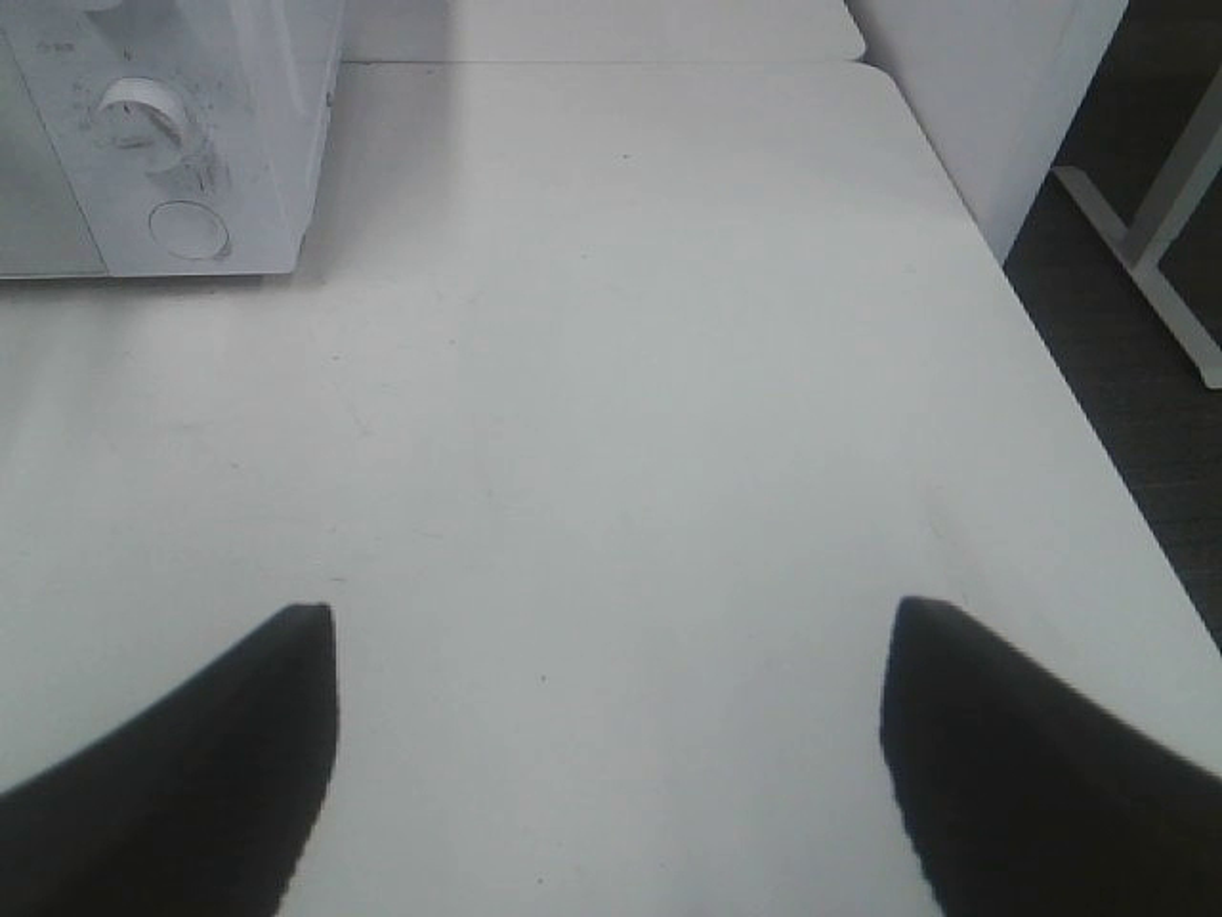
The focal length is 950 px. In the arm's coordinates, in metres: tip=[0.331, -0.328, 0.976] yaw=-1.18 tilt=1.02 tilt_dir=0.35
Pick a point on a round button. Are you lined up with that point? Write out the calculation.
Round button: at (188, 230)
Spot straight below the gripper: below the image
Offset right in the image: about -0.188 m
Offset up in the image: about 0.316 m
Image right, in the arm's axes = (cos(yaw), sin(yaw)) = (cos(-1.18), sin(-1.18)) = (0.381, -0.925)
Image up, in the arm's axes = (-sin(yaw), cos(yaw)) = (0.925, 0.381)
Move = offset right * image right + offset up * image up = -0.188 * (0.381, -0.925) + 0.316 * (0.925, 0.381) = (0.221, 0.294) m
Goal = tip + move = (0.331, -0.328) + (0.221, 0.294) = (0.552, -0.034) m
Length of the move = sqrt(0.221^2 + 0.294^2) = 0.368 m
Lined up (within 0.02 m)? 0.368 >= 0.02, so no
